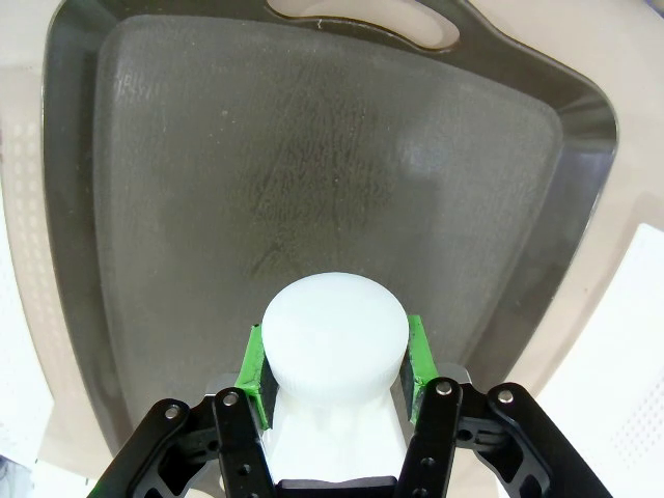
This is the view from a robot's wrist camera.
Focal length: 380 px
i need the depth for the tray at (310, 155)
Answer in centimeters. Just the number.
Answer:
17.9
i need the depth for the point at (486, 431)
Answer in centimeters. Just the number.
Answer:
9.7
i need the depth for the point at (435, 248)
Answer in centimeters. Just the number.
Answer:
20.8
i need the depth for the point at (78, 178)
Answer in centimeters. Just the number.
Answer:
16.1
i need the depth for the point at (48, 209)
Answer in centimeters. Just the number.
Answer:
15.2
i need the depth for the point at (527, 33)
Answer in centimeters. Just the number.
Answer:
15.1
